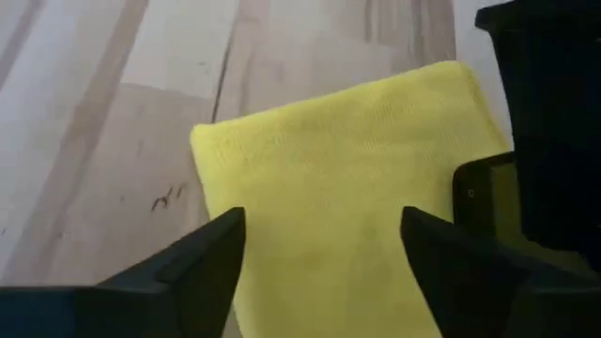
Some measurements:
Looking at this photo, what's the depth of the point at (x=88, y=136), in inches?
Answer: Around 5.3 in.
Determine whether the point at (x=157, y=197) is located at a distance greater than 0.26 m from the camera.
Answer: Nope.
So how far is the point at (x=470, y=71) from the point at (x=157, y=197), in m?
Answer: It's about 0.182 m.
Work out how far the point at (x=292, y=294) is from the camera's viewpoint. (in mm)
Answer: Somewhere near 129 mm.
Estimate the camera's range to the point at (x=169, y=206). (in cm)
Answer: Close to 13.2 cm.
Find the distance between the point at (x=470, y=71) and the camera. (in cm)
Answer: Looks like 17.7 cm.
